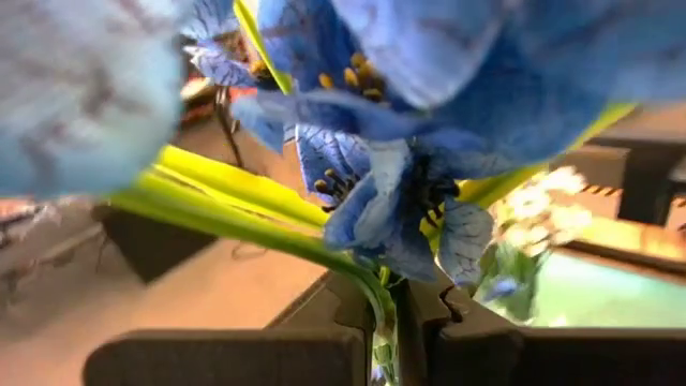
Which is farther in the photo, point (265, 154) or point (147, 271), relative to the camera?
point (265, 154)

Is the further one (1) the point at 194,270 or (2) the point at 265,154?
(2) the point at 265,154

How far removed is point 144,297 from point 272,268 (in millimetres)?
885

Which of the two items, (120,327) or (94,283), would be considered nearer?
(120,327)

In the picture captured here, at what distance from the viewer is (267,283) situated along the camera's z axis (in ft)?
6.937

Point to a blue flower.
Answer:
(397, 205)

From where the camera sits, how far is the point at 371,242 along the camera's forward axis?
3.12 inches

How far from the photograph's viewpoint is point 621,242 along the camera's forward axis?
632 millimetres

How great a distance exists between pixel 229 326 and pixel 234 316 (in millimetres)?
68

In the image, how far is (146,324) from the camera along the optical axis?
2.040 metres

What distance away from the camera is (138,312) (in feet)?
7.023

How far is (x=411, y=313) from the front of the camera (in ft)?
0.230

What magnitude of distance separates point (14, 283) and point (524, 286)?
3108mm

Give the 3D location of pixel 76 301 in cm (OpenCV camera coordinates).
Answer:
(-187.1, 73.3, 238.3)

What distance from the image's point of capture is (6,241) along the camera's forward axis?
223.6cm

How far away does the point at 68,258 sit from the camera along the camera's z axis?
2.487 meters

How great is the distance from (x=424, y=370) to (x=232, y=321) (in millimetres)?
2066

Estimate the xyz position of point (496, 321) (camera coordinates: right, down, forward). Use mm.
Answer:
(27, 22, 62)
